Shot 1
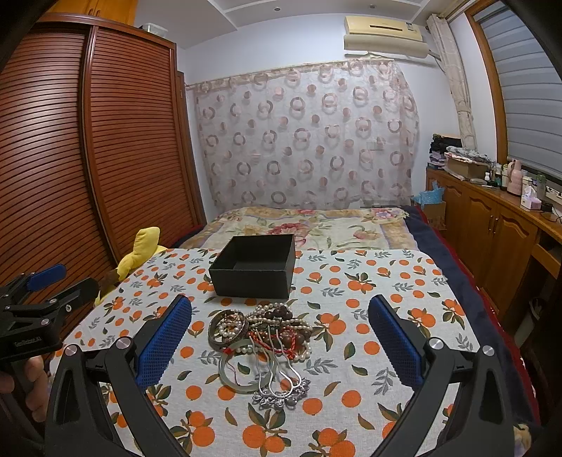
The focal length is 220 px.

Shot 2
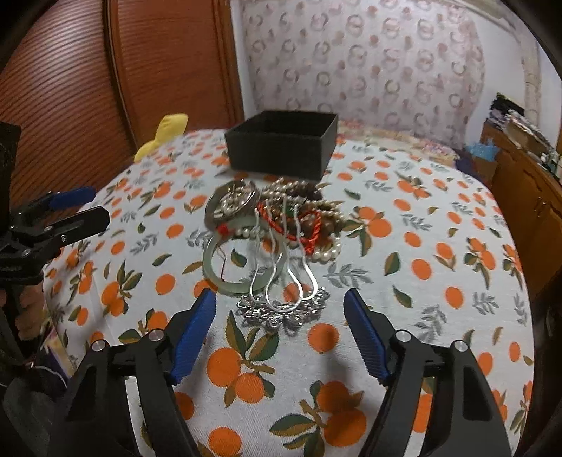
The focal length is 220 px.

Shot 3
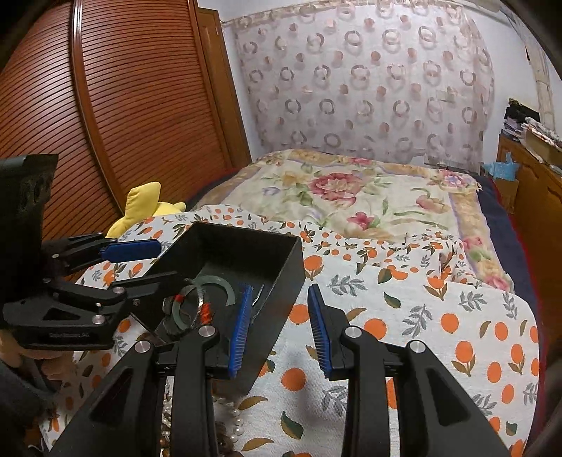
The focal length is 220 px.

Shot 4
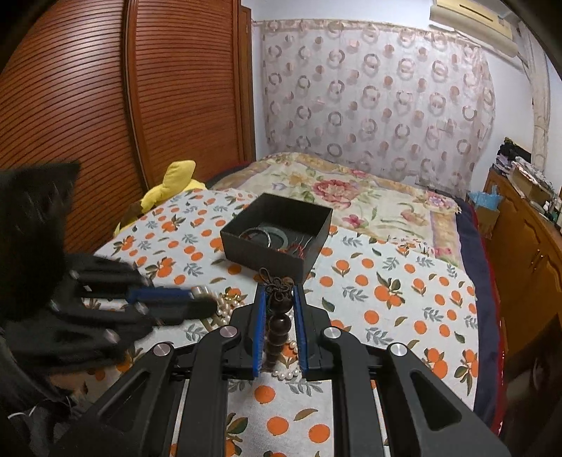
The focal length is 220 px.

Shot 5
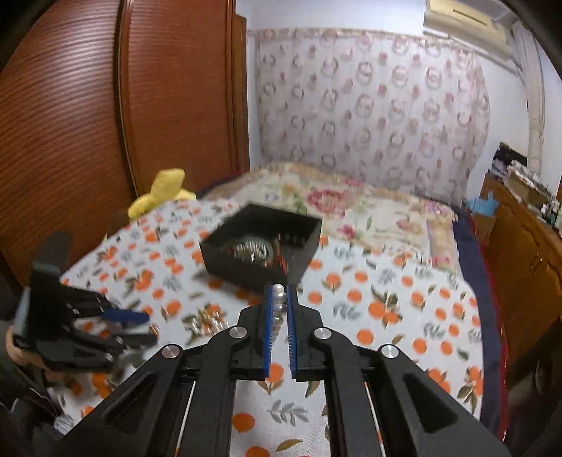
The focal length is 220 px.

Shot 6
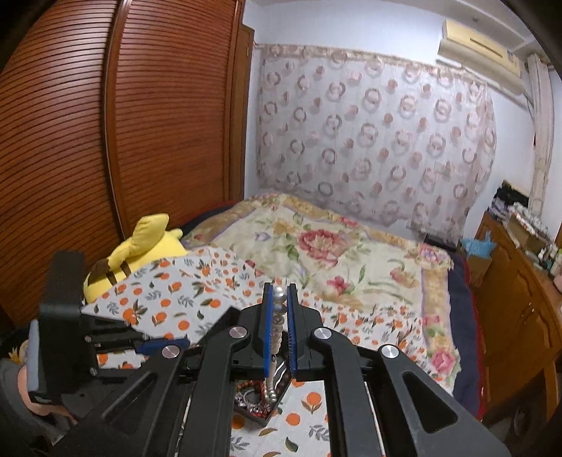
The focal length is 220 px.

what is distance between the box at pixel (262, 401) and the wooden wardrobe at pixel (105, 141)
Roughly 89.3 cm
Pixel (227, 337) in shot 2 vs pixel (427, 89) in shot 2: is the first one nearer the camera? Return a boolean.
True
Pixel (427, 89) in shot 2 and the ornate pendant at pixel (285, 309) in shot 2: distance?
Roughly 217.1 cm
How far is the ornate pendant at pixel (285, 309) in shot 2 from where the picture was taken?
Roughly 14.5 cm
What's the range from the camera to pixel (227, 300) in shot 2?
Roughly 15.6 cm
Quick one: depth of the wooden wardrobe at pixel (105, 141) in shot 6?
Roughly 54.0 cm
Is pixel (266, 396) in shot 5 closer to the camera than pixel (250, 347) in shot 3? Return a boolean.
False
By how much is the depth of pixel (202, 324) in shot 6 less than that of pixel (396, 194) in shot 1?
164.4 cm
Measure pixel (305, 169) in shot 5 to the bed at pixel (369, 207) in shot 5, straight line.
Roughly 55.5 cm
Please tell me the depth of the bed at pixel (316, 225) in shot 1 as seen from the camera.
Roughly 131.7 cm
